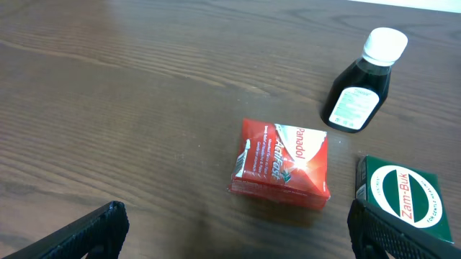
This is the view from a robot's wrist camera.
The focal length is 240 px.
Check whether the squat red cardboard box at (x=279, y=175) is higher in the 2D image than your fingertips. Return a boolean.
True.

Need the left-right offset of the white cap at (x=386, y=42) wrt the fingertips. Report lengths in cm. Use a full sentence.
Compared with the fingertips, the white cap at (x=386, y=42) sits off to the side by 13.1 cm to the right.

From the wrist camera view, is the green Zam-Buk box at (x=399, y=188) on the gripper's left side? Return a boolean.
false

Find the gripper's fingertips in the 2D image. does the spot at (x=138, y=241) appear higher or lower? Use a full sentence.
In the 2D image, the spot at (x=138, y=241) appears lower than the gripper's fingertips.

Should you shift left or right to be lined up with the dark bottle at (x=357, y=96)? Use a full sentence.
Compared with the jaws, the dark bottle at (x=357, y=96) is off to the right.

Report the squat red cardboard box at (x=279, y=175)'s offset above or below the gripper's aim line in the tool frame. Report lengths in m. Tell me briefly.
It's 0.051 m down in the gripper's frame.

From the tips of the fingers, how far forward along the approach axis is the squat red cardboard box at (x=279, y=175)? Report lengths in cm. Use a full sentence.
Projected onto the approach axis, the distance from the fingertips to the squat red cardboard box at (x=279, y=175) comes to 9.2 cm.

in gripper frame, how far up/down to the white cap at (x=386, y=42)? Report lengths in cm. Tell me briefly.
It's 5.2 cm up in the gripper's frame.

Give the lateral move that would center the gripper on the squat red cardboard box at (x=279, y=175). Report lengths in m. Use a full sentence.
Taken left-right from the claw, the squat red cardboard box at (x=279, y=175) is located 0.040 m to the right.

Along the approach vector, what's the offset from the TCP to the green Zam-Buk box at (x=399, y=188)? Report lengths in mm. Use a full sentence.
Projected onto the approach axis, the distance from the fingertips to the green Zam-Buk box at (x=399, y=188) comes to 87 mm.

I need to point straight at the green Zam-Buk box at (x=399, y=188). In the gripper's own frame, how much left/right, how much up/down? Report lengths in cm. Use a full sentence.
Move the gripper 14.5 cm to the right and 6.1 cm down.

